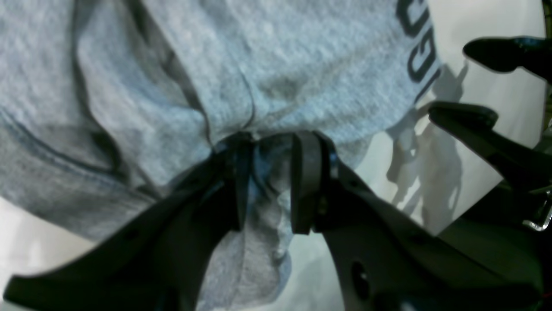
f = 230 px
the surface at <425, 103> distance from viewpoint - 22.7 centimetres
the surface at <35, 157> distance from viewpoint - 8.3 centimetres
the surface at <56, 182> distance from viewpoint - 8.7 centimetres
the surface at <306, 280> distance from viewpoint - 19.9 centimetres
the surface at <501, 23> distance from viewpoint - 28.2 centimetres
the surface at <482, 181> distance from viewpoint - 36.5 centimetres
